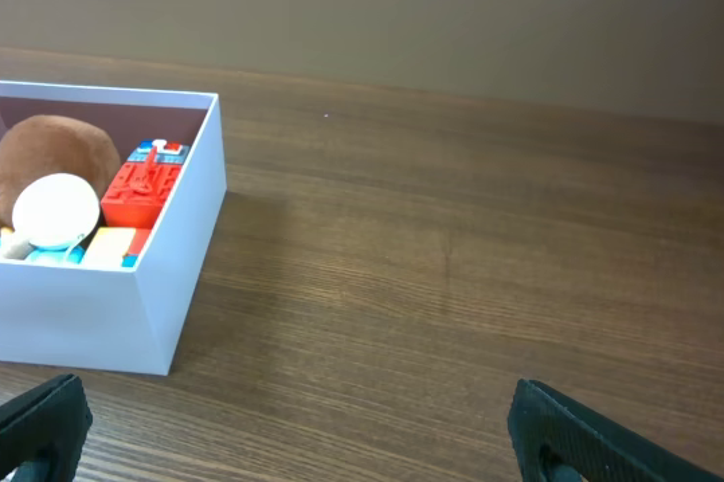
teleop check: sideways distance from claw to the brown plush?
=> 16.6 cm to the left.
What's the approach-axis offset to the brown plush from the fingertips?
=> 21.4 cm.
